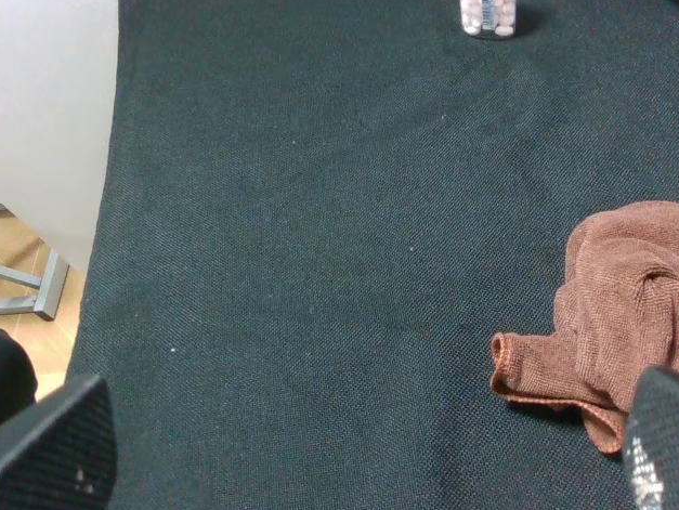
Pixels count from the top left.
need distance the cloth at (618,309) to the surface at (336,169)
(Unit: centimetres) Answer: 22.6 centimetres
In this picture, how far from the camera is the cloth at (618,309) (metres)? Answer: Looks like 0.300 metres.
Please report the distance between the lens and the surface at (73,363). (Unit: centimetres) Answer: Depth: 42.6 centimetres.
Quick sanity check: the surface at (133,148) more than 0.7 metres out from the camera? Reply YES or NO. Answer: NO
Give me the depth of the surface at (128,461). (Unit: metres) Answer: The camera is 0.380 metres from the surface at (128,461).
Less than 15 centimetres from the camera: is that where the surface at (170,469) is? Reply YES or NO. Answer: NO
